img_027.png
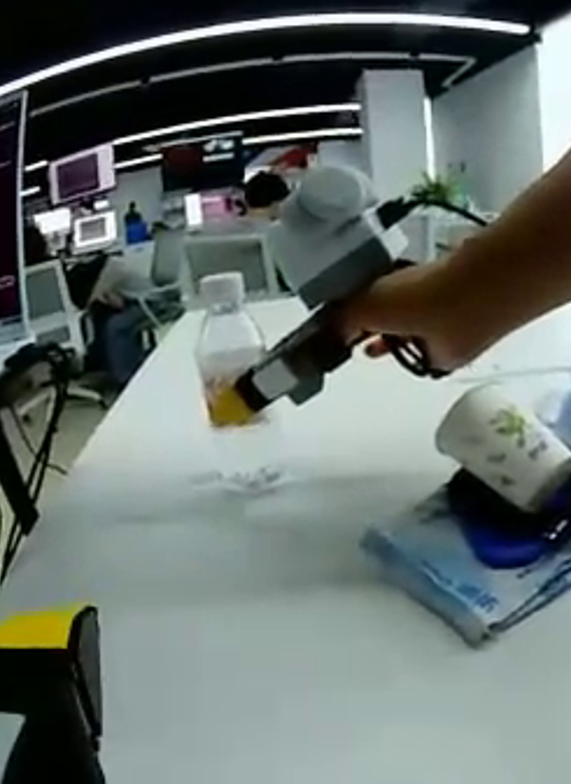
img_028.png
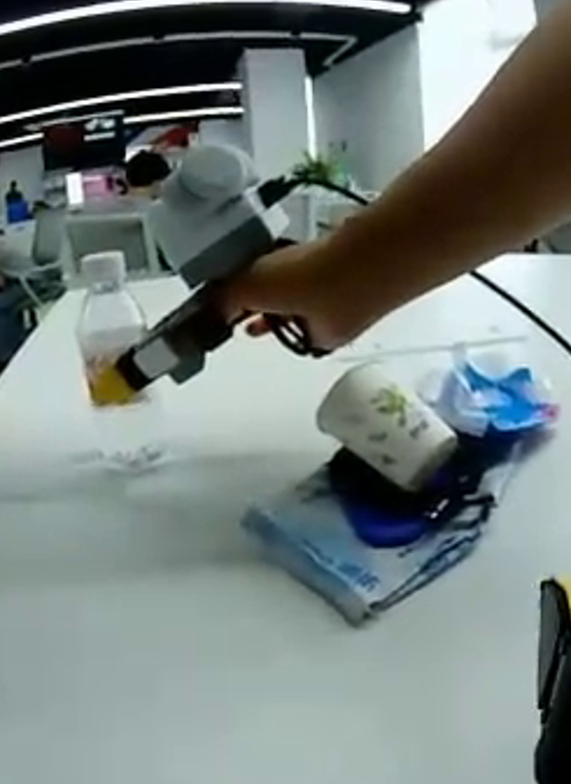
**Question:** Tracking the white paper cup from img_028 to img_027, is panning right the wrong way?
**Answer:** no

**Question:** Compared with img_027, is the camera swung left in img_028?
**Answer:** no

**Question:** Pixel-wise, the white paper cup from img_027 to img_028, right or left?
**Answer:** left

